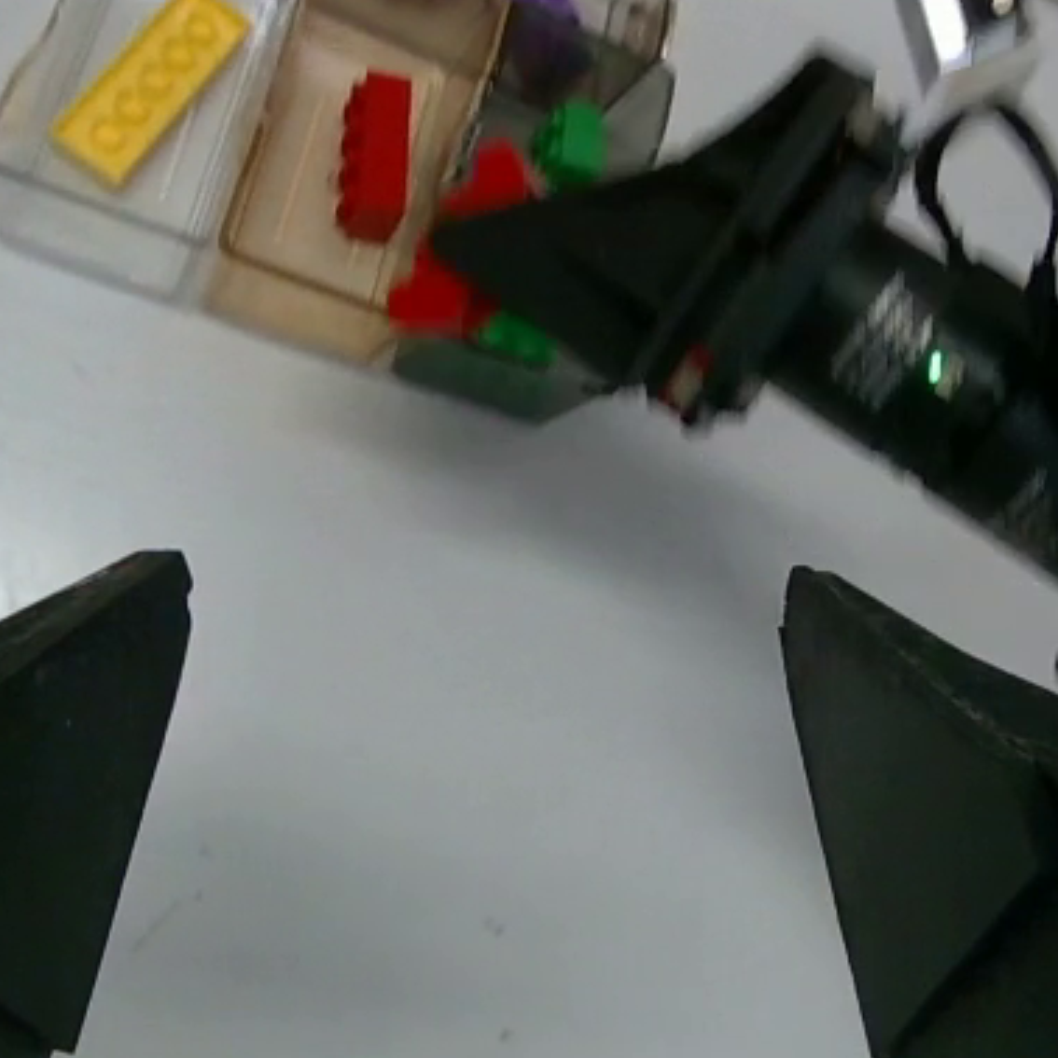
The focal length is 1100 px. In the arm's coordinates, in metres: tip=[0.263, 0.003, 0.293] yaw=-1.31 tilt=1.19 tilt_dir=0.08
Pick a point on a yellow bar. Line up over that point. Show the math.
Yellow bar: at (152, 79)
Spot straight below the gripper: (188, 695)
Gap right in the image ~ -0.036 m
Gap up in the image ~ 0.241 m
Image right, in the arm's axes = (cos(yaw), sin(yaw)) = (cos(-1.31), sin(-1.31)) = (0.258, -0.966)
Image up, in the arm's axes = (-sin(yaw), cos(yaw)) = (0.966, 0.258)
Move = gap right * image right + gap up * image up = -0.036 * (0.258, -0.966) + 0.241 * (0.966, 0.258) = (0.224, 0.097) m
Goal = tip + move = (0.263, 0.003) + (0.224, 0.097) = (0.487, 0.100) m
Length of the move = sqrt(0.224**2 + 0.097**2) = 0.244 m
Lined up already (within 0.02 m)? 0.244 >= 0.02, so no
